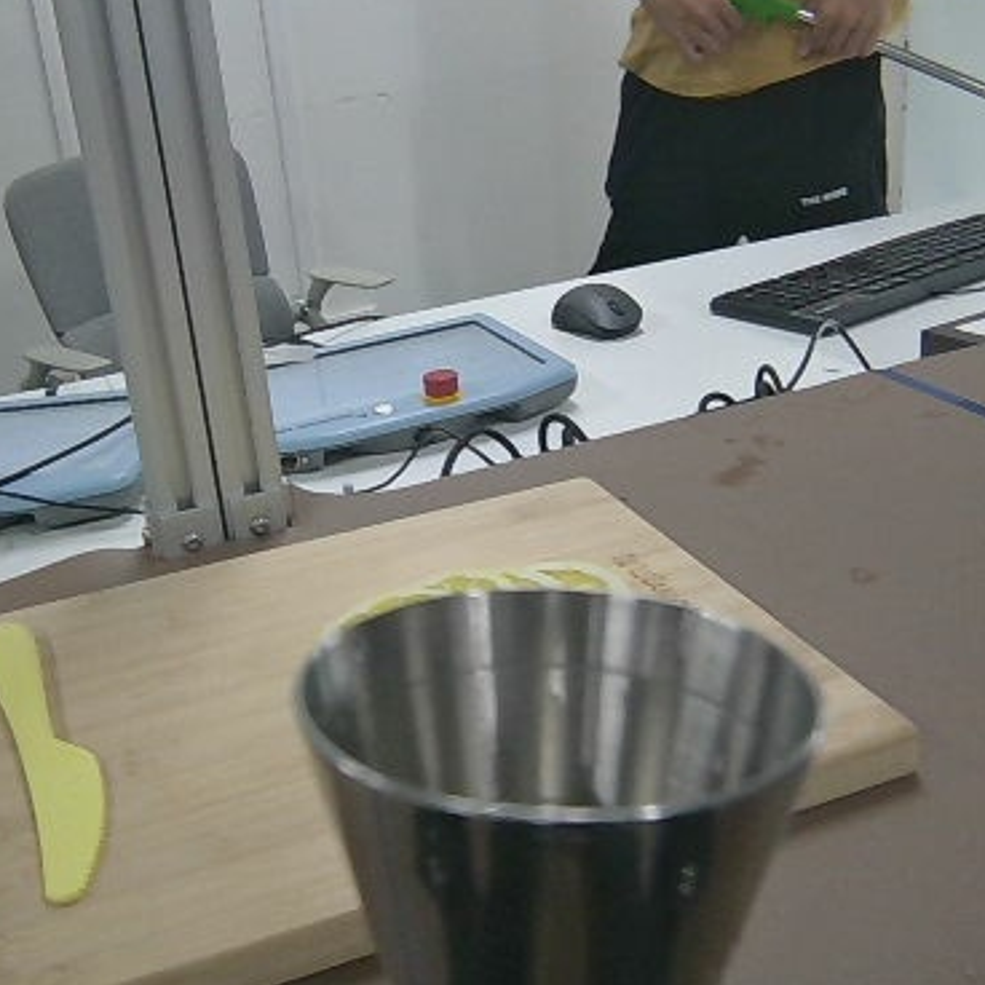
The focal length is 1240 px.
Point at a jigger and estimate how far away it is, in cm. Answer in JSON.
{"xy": [563, 772], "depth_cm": 14.4}
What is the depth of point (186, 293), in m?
0.549
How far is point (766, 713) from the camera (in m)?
0.125
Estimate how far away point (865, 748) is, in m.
0.385
